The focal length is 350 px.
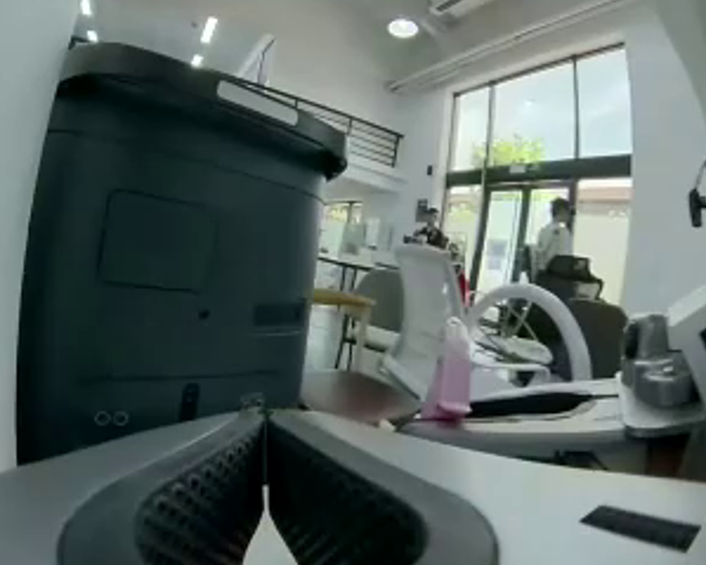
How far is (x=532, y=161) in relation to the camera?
5.440 metres

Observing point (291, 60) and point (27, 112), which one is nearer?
point (27, 112)

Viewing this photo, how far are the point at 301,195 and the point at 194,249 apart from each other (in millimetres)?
215

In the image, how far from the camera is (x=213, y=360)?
507 millimetres

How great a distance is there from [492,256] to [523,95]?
8.888 ft

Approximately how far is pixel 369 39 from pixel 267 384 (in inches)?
271.42

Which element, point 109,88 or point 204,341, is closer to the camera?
point 109,88

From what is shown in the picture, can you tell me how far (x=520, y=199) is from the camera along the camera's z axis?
18.784 ft

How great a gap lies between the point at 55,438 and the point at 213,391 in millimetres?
244

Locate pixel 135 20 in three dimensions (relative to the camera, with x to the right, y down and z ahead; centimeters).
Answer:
(-299.6, -388.3, 373.4)

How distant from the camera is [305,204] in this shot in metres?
0.606

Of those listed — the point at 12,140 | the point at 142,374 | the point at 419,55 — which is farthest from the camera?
the point at 419,55

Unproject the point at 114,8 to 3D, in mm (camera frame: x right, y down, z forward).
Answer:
(-3228, -3987, 3467)

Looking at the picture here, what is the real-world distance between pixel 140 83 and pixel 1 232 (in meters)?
0.230

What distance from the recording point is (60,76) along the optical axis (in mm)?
275

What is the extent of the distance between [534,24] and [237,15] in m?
4.482

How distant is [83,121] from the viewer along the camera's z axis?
0.322 m

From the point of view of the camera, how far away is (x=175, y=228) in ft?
1.394

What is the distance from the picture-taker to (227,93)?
382 mm

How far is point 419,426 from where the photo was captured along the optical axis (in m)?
0.169

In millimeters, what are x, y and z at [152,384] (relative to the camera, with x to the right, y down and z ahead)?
(-273, 150, 441)

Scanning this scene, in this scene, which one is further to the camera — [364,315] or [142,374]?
[364,315]

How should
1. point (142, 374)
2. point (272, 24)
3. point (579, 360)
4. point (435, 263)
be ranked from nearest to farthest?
point (579, 360) < point (142, 374) < point (435, 263) < point (272, 24)
